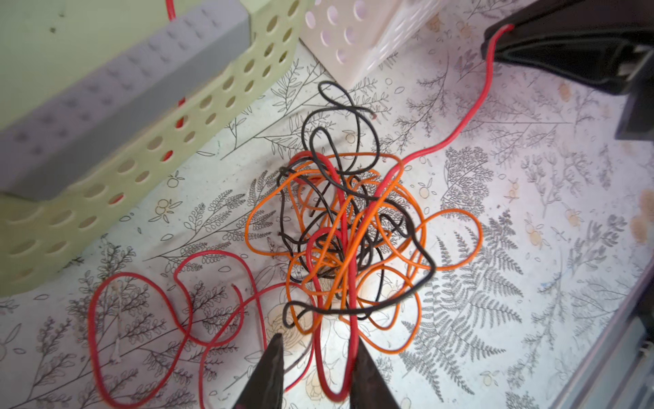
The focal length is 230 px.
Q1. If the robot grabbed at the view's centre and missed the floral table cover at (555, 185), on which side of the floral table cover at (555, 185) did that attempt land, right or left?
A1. left

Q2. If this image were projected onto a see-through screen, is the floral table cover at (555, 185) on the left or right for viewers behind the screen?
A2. left

